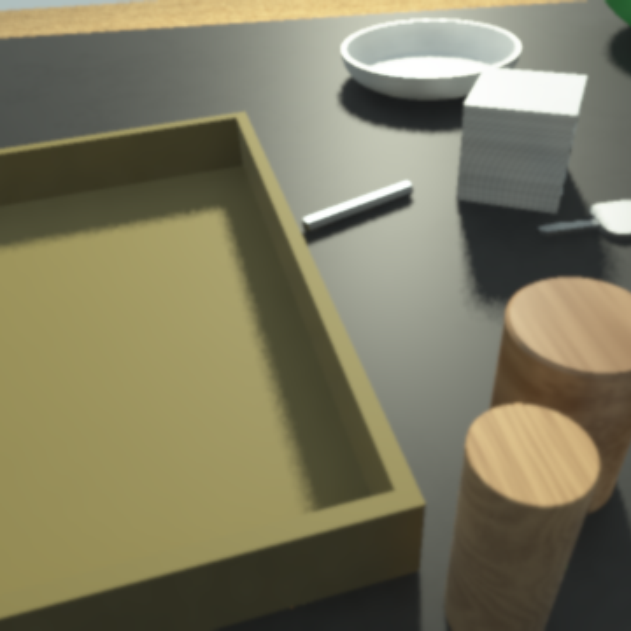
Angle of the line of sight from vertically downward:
50 degrees
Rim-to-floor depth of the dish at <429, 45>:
2.0 cm
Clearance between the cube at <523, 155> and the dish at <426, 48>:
7.1 cm
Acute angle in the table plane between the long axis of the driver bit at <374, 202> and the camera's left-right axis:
31 degrees
